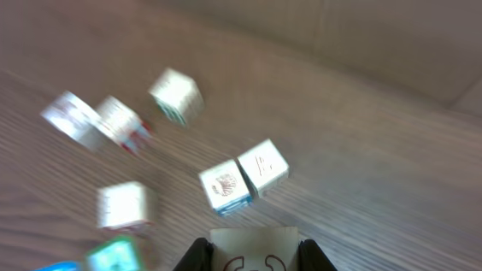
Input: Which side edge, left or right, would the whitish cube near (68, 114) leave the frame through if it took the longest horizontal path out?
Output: right
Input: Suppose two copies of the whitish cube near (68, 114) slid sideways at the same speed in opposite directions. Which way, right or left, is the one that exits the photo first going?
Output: left
